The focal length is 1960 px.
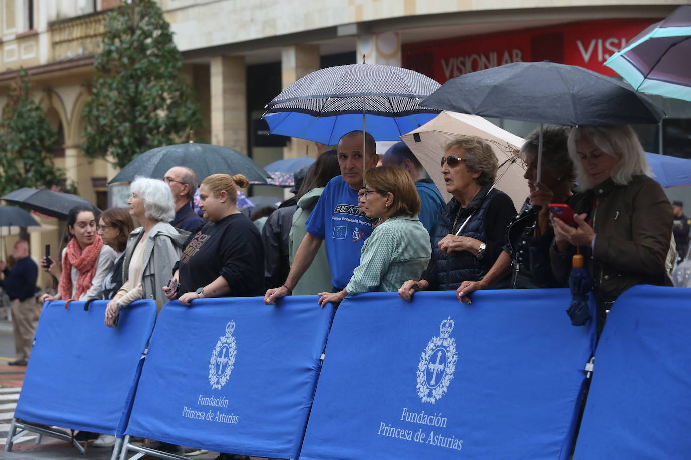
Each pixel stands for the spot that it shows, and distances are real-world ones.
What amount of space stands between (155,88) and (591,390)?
102ft

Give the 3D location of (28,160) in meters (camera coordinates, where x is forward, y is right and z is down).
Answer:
(48.28, -7.81, -1.70)

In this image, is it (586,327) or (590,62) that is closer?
(586,327)

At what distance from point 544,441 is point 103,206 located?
5299cm

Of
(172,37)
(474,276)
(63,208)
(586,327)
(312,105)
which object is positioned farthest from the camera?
(172,37)

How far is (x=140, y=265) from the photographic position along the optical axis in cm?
1509

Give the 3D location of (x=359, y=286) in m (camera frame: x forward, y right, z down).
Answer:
(11.40, 0.08, 0.33)

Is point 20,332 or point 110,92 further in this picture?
point 110,92

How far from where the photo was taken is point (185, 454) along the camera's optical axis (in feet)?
48.9

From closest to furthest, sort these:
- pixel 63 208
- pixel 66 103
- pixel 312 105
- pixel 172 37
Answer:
pixel 312 105, pixel 63 208, pixel 172 37, pixel 66 103

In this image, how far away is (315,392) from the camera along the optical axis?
11.5 m

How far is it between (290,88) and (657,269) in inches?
203

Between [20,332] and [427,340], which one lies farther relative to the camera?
[20,332]

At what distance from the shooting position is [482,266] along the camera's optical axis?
35.2ft

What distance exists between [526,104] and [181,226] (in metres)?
7.84

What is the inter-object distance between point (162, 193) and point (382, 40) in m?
23.6

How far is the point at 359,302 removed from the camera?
11437 millimetres

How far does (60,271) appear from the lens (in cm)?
2008

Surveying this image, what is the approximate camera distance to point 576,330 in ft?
30.1

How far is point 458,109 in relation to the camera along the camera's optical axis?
942cm

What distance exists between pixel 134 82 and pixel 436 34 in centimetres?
630

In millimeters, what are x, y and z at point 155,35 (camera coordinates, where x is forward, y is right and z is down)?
(41281, -3996, -4091)

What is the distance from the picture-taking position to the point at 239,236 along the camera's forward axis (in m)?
13.5
